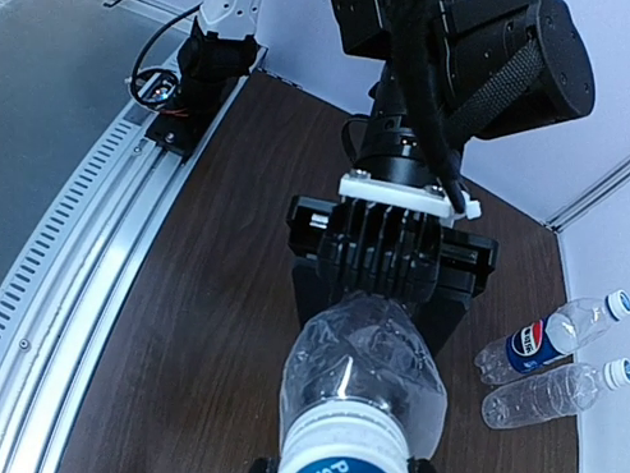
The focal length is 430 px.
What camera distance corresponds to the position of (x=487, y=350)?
54.5 centimetres

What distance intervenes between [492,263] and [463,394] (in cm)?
41.1

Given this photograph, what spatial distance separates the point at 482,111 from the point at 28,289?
42.9 centimetres

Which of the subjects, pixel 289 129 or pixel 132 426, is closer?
pixel 132 426

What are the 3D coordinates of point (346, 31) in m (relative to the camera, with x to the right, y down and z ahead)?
(0.018, -0.121, 0.237)

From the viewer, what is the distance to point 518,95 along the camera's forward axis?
16.1 cm

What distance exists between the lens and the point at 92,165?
1.564 ft

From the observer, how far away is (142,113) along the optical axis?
0.547 m

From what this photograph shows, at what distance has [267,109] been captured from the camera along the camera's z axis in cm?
65.3

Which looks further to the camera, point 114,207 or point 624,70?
point 624,70

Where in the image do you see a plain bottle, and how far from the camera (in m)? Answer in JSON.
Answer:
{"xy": [550, 394], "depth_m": 0.430}

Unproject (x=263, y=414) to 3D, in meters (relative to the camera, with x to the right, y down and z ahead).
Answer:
(-0.054, 0.181, 0.417)

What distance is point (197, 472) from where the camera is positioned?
360mm

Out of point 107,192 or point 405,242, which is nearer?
point 405,242

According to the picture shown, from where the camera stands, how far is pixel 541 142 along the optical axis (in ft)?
2.457

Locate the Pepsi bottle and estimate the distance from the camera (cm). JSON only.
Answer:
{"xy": [534, 345], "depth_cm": 46.8}

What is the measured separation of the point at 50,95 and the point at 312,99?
0.419 meters

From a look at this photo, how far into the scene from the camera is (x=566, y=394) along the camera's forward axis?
408 mm

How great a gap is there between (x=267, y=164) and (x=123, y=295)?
273 millimetres
